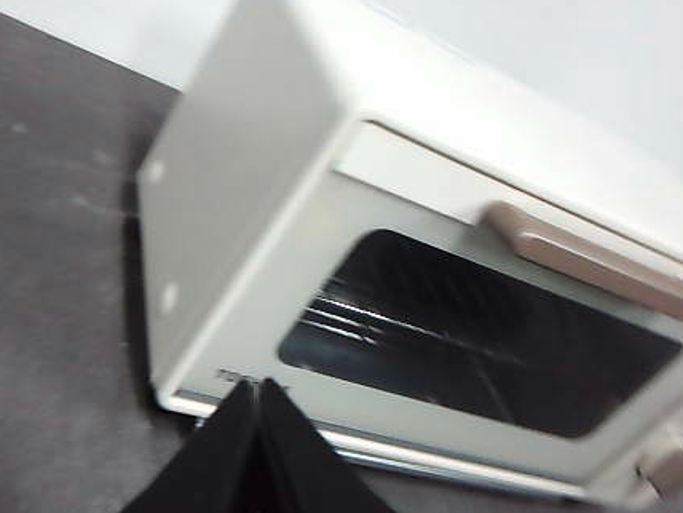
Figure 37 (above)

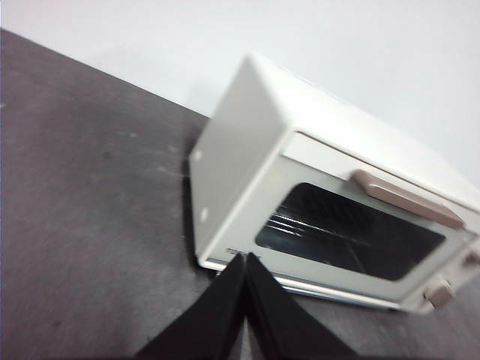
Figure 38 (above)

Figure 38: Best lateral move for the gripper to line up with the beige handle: right.
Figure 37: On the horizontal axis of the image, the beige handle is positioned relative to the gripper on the right.
